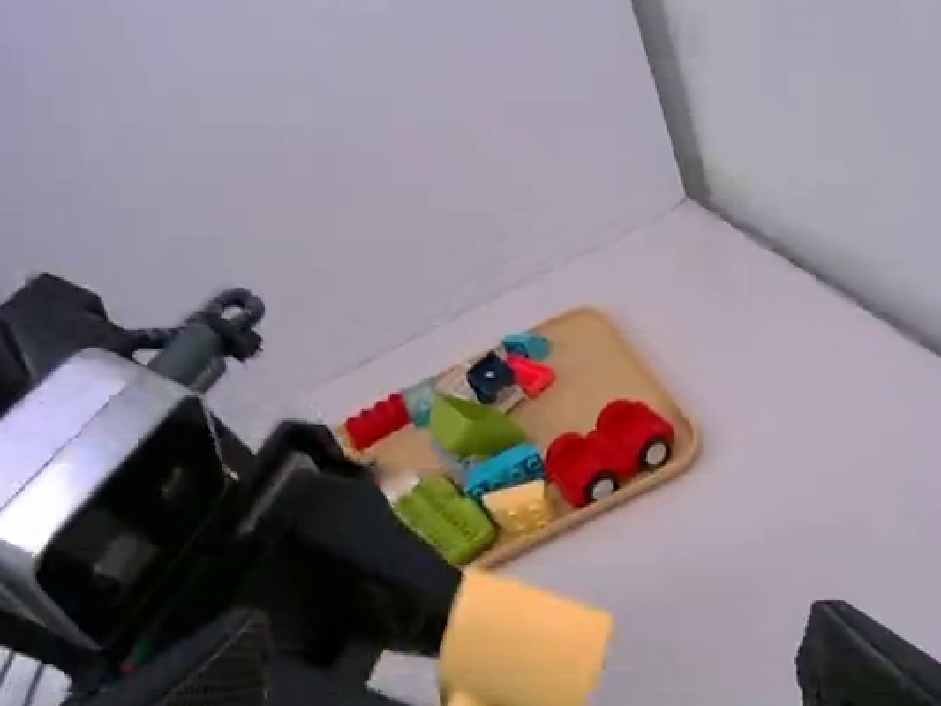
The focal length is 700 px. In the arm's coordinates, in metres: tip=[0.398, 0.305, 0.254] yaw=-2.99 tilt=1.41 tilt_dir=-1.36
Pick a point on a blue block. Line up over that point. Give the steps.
Blue block: at (502, 470)
Where the gripper would land: below the image
Offset right in the image ~ -0.126 m
Offset up in the image ~ 0.338 m
Image right, in the arm's axes = (cos(yaw), sin(yaw)) = (cos(-2.99), sin(-2.99)) = (-0.989, -0.151)
Image up, in the arm's axes = (-sin(yaw), cos(yaw)) = (0.151, -0.989)
Move = offset right * image right + offset up * image up = -0.126 * (-0.989, -0.151) + 0.338 * (0.151, -0.989) = (0.176, -0.315) m
Goal = tip + move = (0.398, 0.305) + (0.176, -0.315) = (0.574, -0.010) m
Length of the move = sqrt(0.176**2 + (-0.315)**2) = 0.361 m
Already lined up (within 0.02 m)? 0.361 >= 0.02, so no
